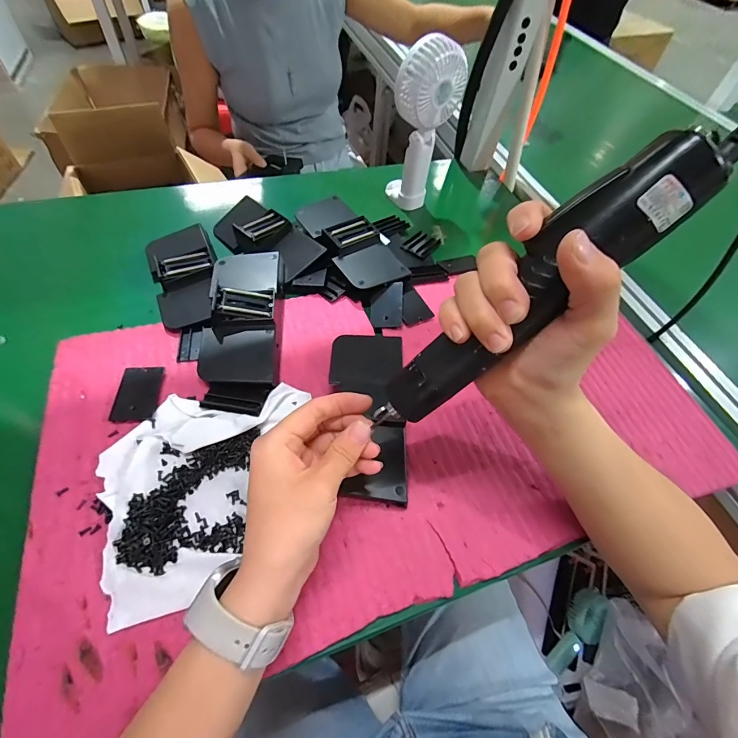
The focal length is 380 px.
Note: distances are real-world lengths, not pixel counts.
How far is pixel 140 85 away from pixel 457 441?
201.3cm

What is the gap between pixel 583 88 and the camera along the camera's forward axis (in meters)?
1.197

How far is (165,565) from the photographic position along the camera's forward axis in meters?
0.271

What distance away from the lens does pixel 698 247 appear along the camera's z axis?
99.5 centimetres

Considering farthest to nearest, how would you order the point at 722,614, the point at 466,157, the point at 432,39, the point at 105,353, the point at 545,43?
the point at 466,157 → the point at 545,43 → the point at 432,39 → the point at 105,353 → the point at 722,614

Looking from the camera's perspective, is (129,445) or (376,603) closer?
(376,603)

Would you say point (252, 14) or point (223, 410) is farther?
point (252, 14)

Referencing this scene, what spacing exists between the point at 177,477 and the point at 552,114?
5.469 feet

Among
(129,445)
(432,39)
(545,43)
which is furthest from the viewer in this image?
(545,43)

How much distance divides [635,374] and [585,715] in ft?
2.102

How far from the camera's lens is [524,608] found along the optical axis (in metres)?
0.868

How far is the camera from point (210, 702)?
20.8 centimetres

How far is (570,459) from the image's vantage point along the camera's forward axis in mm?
244

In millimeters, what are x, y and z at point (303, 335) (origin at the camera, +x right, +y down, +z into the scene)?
(-71, -36, 407)

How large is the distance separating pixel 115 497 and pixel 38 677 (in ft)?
0.358

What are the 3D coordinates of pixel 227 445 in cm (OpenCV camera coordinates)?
(-12.1, 6.5, 32.1)

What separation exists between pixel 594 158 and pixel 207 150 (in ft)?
4.182

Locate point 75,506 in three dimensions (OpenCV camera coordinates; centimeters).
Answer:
(-22.8, 10.7, 29.2)

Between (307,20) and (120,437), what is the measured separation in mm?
813

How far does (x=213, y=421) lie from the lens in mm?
324

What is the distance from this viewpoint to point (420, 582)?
11.21 inches

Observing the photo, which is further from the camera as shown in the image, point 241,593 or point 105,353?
point 105,353

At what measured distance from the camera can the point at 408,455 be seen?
1.112 ft
